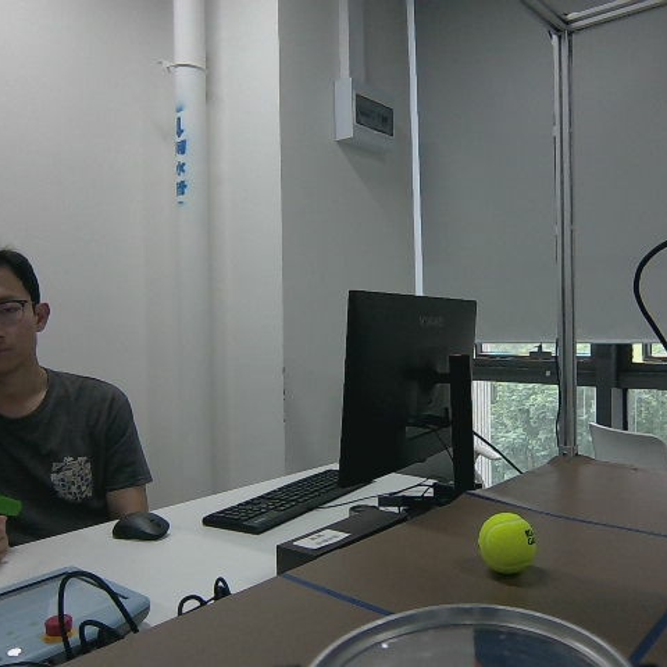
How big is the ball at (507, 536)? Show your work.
Actual size ~ 6.6 cm
Edges: (507, 513), (507, 573)
Apparent size = 573 - 513 = 60 px
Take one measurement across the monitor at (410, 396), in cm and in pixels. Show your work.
Actual size ~ 31.5 cm
Edges: (407, 466), (416, 297)
Apparent size = sqrt((416 - 407)**2 + (466 - 297)**2) = 169 px
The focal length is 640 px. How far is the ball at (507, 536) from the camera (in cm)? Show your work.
Distance from the camera = focal length * actual size / apparent size = 640 * 6.6 / 60 = 70.4 cm
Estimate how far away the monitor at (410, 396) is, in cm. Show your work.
Distance from the camera = focal length * actual size / apparent size = 640 * 31.5 / 169 = 119.3 cm
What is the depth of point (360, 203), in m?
2.70
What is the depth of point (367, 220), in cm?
274.4
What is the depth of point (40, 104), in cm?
223.6
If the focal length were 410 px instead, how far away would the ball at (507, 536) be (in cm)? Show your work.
Distance from the camera = focal length * actual size / apparent size = 410 * 6.6 / 60 = 45.1 cm
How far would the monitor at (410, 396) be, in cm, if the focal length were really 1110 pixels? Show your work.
Distance from the camera = focal length * actual size / apparent size = 1110 * 31.5 / 169 = 206.9 cm
